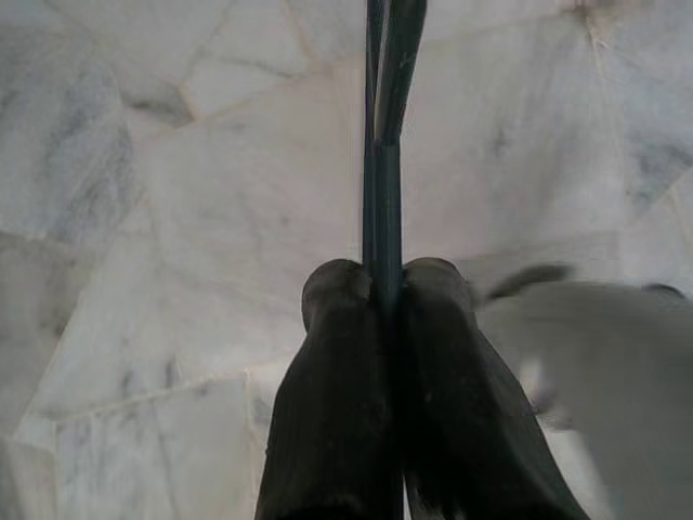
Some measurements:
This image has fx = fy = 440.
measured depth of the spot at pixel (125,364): 680 millimetres
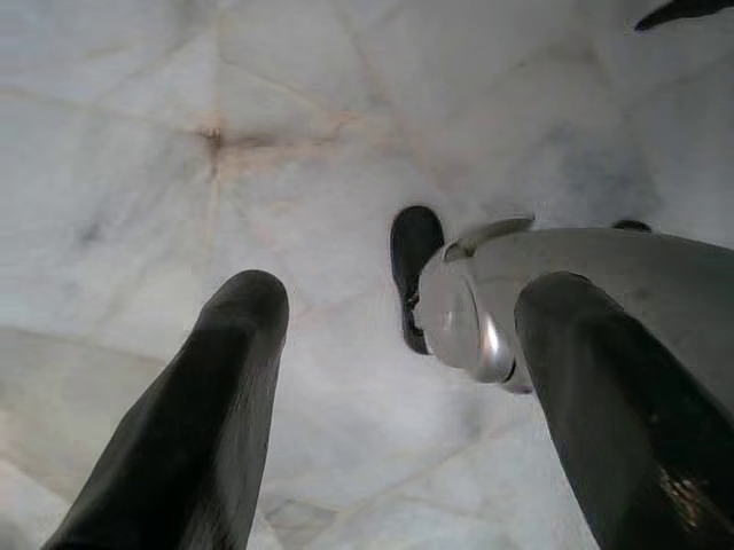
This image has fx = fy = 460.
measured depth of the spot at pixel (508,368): 238 millimetres
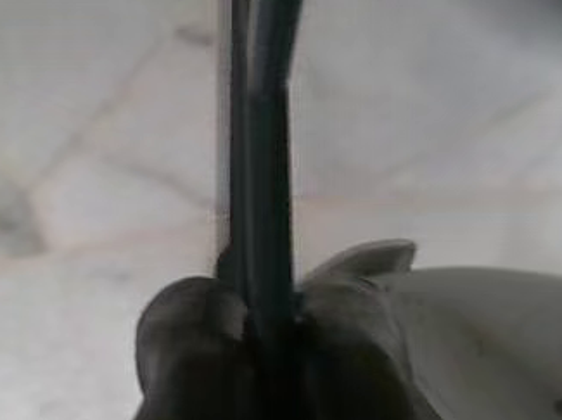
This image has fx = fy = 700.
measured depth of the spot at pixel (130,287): 600 millimetres
